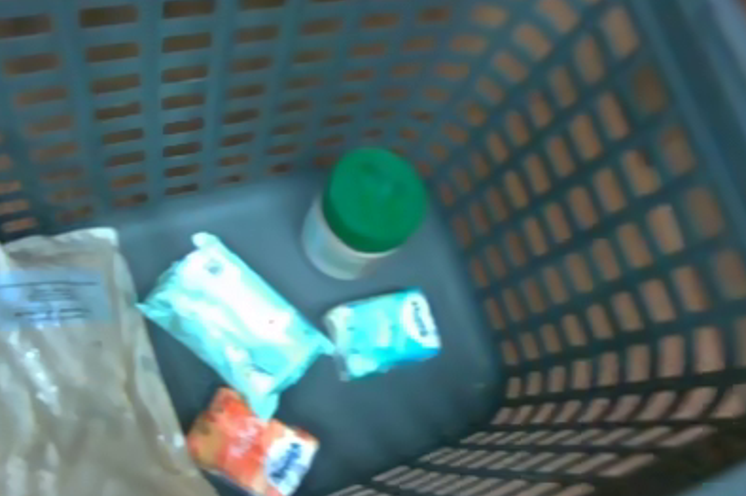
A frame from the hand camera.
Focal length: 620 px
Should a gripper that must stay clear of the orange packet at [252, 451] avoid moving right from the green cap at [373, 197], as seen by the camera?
No.
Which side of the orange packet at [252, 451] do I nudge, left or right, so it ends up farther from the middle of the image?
Right.
